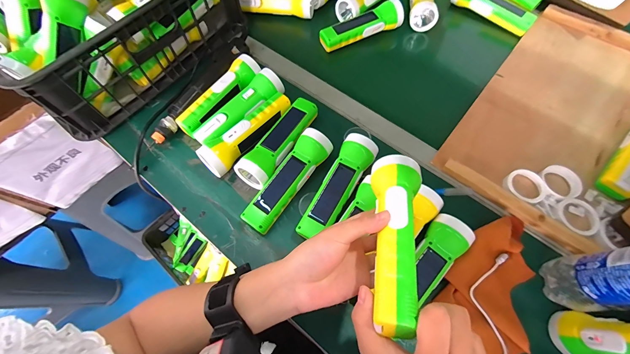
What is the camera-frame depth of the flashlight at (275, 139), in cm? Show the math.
Edges: (307, 100), (244, 182)
True size across the line of sight: about 16.8 cm
Size in pixels = sqrt((307 - 244)^2 + (182 - 100)^2) = 103 px
Focal length: about 280 px
Depth = focal length * true size / size in pixels = 280 * 16.8 / 103 = 45.7 cm
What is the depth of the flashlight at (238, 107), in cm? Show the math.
Edges: (202, 143), (277, 76)
True size across the line of sight: about 17.1 cm
Size in pixels = sqrt((277 - 202)^2 + (143 - 76)^2) = 101 px
Depth = focal length * true size / size in pixels = 280 * 17.1 / 101 = 47.4 cm
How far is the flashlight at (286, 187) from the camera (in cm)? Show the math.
Edges: (323, 134), (250, 225)
True size across the line of sight: about 17.7 cm
Size in pixels = sqrt((323 - 250)^2 + (225 - 134)^2) = 117 px
Depth = focal length * true size / size in pixels = 280 * 17.7 / 117 = 42.4 cm
